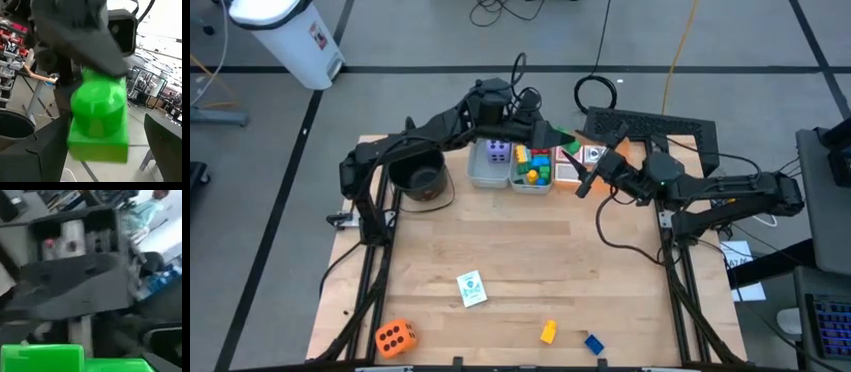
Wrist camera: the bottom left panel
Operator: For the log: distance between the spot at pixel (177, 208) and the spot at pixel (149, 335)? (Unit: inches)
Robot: Approximately 202.9in.
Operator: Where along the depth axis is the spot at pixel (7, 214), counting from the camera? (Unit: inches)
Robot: That's 35.1in.
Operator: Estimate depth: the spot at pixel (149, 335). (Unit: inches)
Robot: The spot at pixel (149, 335) sits about 7.7in away.
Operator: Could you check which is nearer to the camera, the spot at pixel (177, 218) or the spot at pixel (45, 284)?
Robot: The spot at pixel (45, 284) is in front.
